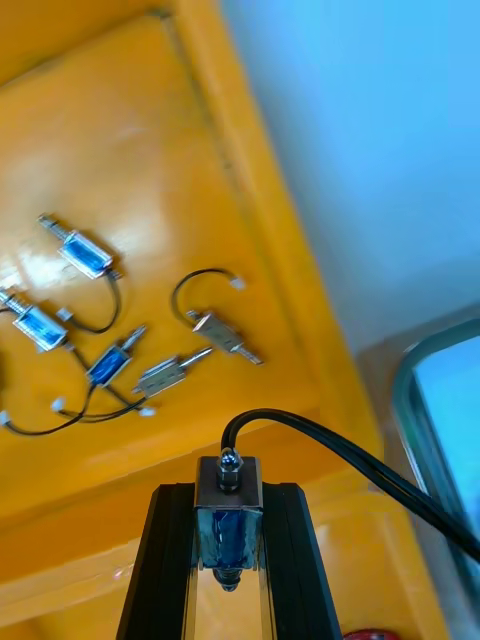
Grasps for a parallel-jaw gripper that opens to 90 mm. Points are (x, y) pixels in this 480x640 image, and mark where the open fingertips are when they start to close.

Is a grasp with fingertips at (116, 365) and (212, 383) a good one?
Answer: No

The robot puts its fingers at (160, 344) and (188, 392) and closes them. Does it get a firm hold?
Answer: Yes

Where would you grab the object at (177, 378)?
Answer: [[163, 344], [191, 388]]

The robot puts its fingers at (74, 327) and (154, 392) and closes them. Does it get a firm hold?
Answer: No

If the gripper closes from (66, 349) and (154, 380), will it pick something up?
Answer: No

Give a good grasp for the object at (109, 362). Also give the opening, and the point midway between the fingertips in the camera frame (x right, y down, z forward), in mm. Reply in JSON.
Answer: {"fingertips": [[112, 406], [117, 311]], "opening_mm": 70, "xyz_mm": [-79, 34, 270]}

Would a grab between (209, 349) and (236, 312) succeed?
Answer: Yes

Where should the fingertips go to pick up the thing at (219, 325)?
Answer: [[218, 360], [250, 318]]

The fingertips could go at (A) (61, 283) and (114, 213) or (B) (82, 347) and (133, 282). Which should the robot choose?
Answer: A

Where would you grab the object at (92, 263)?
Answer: [[76, 277], [110, 231]]

